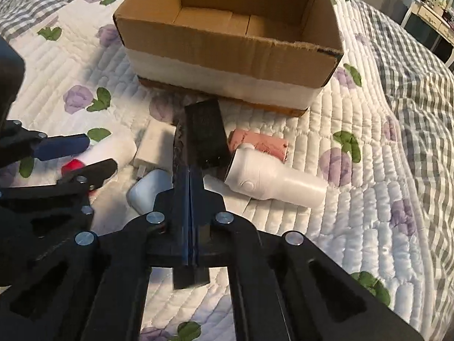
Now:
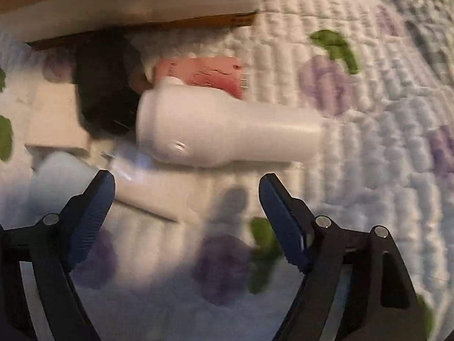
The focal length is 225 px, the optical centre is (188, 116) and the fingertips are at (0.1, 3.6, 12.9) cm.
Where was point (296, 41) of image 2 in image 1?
[324, 136]
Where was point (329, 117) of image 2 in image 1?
[334, 186]
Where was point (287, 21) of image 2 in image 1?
[322, 121]
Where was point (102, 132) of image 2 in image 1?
[194, 165]
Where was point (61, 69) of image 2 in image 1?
[165, 111]
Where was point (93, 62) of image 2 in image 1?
[203, 121]
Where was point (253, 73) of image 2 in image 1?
[293, 152]
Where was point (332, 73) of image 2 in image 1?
[342, 160]
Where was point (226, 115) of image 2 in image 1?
[278, 173]
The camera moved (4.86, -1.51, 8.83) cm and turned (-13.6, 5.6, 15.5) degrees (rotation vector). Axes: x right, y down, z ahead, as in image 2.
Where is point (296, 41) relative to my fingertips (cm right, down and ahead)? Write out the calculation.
Same point in image 1: (324, 136)
Lens distortion: too large to triangulate
Depth ≈ 15.5 cm
Right of the camera ≈ 8.4 cm
Down from the camera ≈ -5.8 cm
Offset = (right, down, depth) - fingertips = (8.4, -5.8, 15.5) - (0.1, 3.6, 12.9) = (8.3, -9.4, 2.6) cm
Between the fingers? no
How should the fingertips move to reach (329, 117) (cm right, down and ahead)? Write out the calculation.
Same point in image 1: (334, 186)
Lens distortion: too large to triangulate
Depth ≈ 13.3 cm
Right of the camera ≈ 9.7 cm
Down from the camera ≈ 0.1 cm
Offset = (right, down, depth) - fingertips = (9.7, 0.1, 13.3) - (0.1, 3.6, 12.9) = (9.6, -3.5, 0.4) cm
Between the fingers? no
